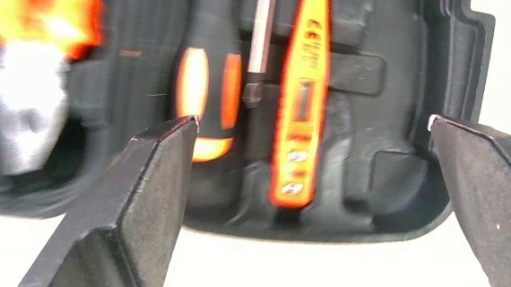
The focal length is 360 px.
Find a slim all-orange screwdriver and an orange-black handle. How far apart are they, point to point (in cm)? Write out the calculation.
Slim all-orange screwdriver: pixel (304, 81), depth ≈ 14.7 cm
Orange-black handle: pixel (209, 65), depth ≈ 14.0 cm
Offset in the image plane ≈ 3.8 cm
Depth offset = 14.7 − 14.0 = 0.7 cm
Straight-line distance = √(offset in the image plane² + depth offset²) = √(3.8² + 0.7²) = 3.9 cm
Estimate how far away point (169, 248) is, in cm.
8.1
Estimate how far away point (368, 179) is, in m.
0.164
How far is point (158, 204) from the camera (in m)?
0.073
